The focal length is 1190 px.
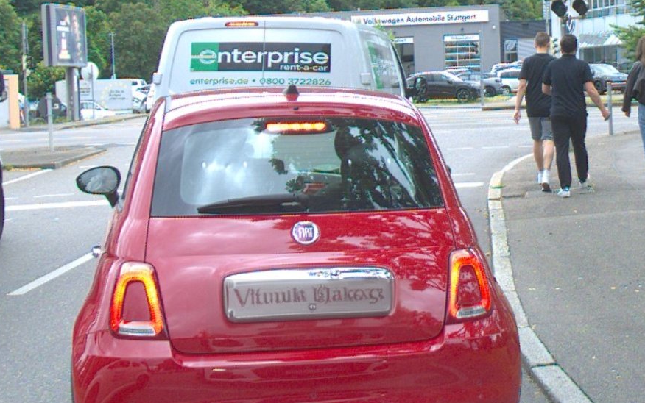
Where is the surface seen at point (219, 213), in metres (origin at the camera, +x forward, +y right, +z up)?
(4.25, -0.35, -0.04)

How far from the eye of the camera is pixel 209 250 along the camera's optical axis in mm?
4169

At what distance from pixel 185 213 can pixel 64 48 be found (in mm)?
56361

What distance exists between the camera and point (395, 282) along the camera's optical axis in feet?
13.7

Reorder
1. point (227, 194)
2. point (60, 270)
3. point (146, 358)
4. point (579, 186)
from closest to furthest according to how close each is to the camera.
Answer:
1. point (146, 358)
2. point (227, 194)
3. point (60, 270)
4. point (579, 186)

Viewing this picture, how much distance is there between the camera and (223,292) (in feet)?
13.4

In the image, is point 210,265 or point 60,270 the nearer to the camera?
point 210,265

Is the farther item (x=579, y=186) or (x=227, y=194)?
(x=579, y=186)

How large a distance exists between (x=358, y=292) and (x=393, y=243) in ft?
0.75

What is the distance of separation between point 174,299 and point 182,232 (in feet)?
0.87

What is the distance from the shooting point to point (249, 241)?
4.19 metres

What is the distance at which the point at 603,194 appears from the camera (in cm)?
1277

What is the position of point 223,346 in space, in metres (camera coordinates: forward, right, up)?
(4.02, -0.32, -0.45)

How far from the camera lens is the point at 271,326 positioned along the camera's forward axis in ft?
13.2

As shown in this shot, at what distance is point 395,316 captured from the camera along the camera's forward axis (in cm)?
419

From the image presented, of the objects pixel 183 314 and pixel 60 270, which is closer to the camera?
pixel 183 314

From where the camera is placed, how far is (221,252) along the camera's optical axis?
13.7ft

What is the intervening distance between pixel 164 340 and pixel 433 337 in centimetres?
89

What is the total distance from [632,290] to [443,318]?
4082 mm

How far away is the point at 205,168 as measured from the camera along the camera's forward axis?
458 cm

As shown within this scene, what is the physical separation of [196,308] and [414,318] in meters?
0.73

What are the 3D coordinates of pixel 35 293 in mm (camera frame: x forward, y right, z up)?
(9274, -2100, -632)

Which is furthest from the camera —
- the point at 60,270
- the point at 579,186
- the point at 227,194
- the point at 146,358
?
the point at 579,186
